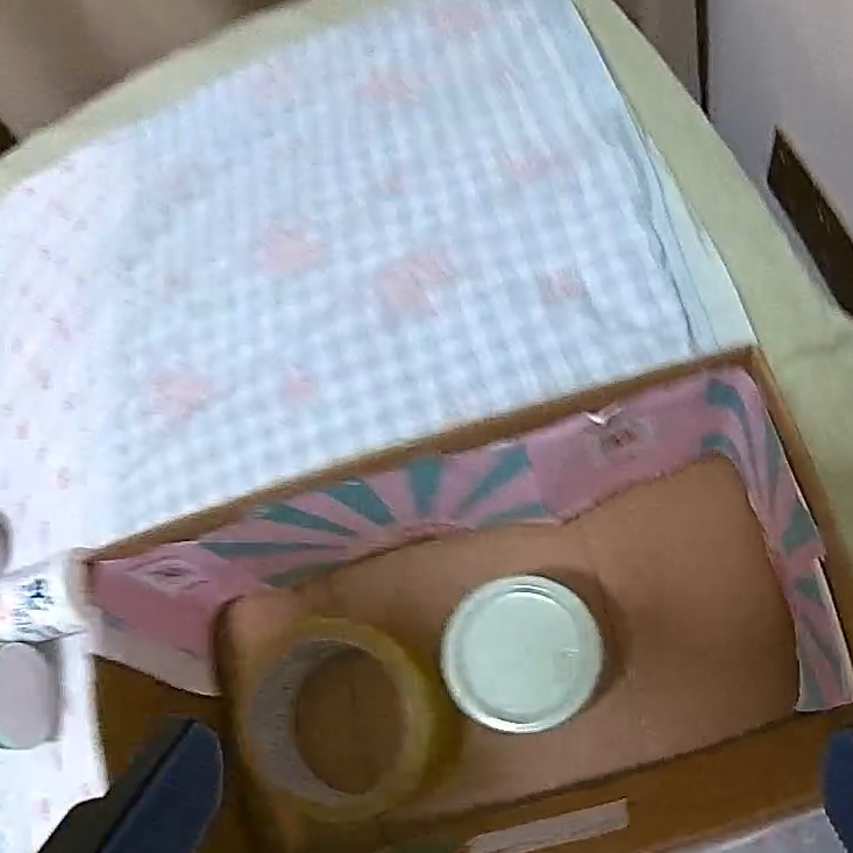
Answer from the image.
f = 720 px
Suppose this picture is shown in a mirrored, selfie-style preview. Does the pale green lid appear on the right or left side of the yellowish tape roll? left
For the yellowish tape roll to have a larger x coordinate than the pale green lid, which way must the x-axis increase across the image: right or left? left
